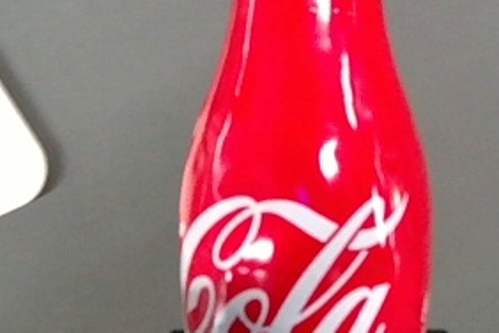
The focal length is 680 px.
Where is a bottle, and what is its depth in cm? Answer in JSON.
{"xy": [305, 190], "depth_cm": 11.4}
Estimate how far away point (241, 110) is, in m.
0.119
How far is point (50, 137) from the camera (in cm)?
49.2
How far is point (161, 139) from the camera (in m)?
0.498
